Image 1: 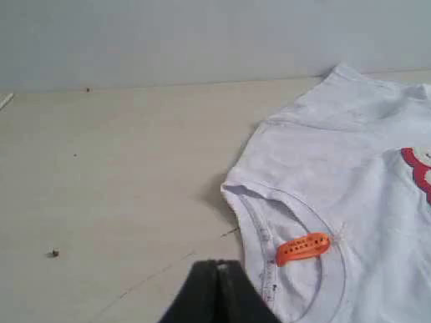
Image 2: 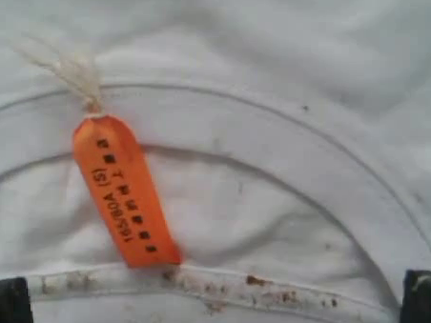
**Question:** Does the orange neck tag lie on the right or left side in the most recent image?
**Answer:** Left

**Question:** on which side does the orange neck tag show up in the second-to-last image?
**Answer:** Right

